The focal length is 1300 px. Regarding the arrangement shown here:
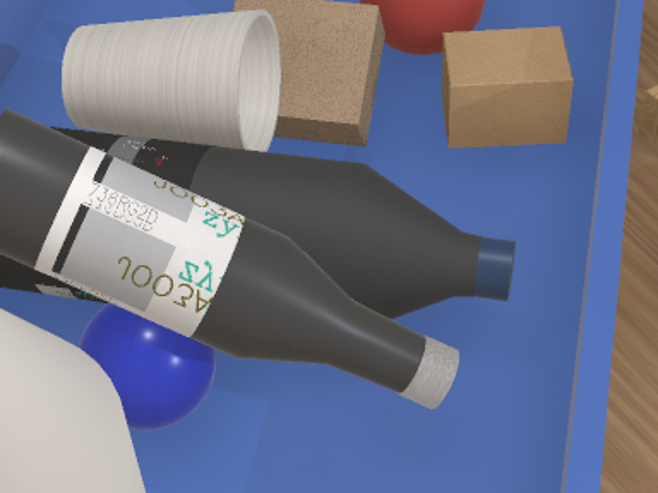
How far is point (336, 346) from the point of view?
1.903ft

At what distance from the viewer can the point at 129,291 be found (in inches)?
22.00

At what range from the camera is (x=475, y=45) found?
749 millimetres

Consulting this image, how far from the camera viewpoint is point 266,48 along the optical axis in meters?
0.727

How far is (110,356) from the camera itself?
0.593 m

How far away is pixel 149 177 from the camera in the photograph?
57.0 centimetres

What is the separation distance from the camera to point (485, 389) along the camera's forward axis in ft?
2.117

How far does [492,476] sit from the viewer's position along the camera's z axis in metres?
0.611

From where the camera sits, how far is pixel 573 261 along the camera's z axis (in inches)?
27.54
